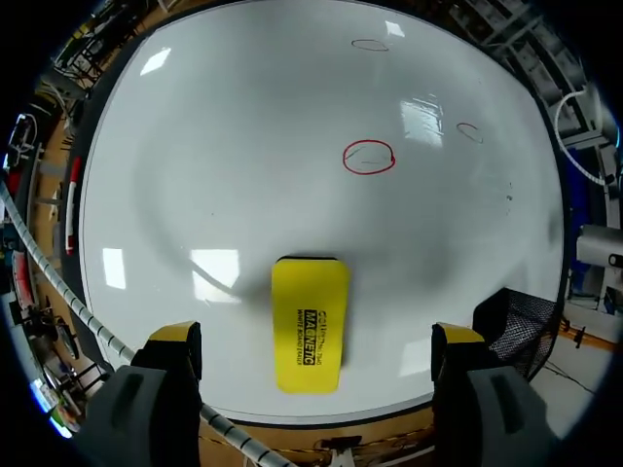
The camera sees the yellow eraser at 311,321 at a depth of thirteen centimetres.
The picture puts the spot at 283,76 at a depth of fifteen centimetres.
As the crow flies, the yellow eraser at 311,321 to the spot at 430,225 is thirteen centimetres.
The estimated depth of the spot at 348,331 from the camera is sixteen centimetres.
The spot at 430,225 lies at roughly sixteen centimetres from the camera.
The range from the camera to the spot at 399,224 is sixteen centimetres.
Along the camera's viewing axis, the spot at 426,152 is sixteen centimetres out.
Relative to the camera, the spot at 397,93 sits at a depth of sixteen centimetres.
